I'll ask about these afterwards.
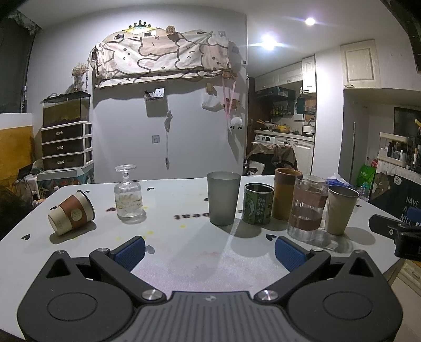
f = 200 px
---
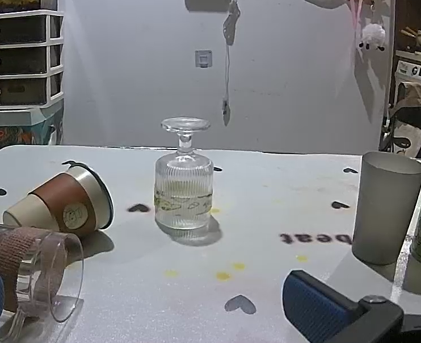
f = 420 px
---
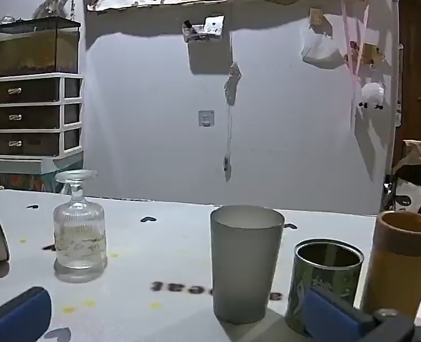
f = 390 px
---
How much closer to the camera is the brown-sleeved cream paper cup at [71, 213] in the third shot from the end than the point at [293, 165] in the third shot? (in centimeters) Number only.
99.9

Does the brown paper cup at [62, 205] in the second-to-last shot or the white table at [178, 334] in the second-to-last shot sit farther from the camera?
brown paper cup

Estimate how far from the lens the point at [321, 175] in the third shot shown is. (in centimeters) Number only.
135.0

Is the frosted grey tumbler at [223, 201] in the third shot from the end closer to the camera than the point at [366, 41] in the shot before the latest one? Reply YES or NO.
YES

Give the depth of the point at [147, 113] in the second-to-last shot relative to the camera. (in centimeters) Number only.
139.5

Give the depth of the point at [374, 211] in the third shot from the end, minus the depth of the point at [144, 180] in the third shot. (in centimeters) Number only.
-93.1

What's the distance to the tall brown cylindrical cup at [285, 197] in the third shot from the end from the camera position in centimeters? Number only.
45.7

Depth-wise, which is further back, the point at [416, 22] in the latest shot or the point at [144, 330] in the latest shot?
point at [416, 22] in the latest shot

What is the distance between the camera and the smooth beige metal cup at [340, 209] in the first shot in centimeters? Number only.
36.8

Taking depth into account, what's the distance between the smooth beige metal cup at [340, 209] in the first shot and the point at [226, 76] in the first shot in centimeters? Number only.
121.8

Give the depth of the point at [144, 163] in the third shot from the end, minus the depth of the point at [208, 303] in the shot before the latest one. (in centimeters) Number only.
94.8

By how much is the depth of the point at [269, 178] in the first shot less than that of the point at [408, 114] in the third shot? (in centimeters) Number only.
232.3

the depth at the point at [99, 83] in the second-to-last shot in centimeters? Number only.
135.4

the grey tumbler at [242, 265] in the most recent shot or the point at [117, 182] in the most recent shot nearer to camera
grey tumbler at [242, 265] in the most recent shot

